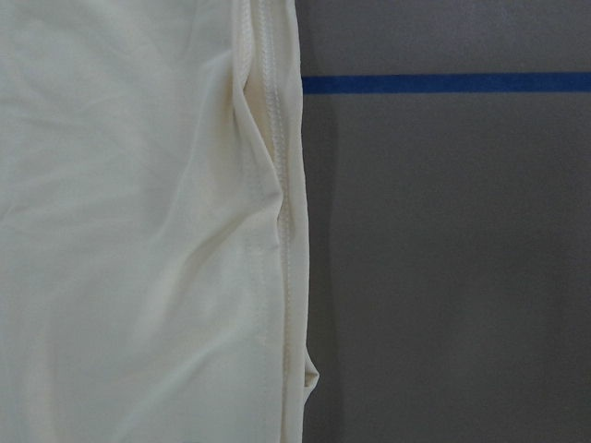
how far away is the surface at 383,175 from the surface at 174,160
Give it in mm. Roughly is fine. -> 121 mm
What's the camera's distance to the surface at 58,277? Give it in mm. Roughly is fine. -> 266 mm
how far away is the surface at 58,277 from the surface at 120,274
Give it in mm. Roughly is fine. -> 44 mm
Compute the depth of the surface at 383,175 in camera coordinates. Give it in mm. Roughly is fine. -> 235 mm
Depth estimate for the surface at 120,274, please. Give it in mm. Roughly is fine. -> 256 mm
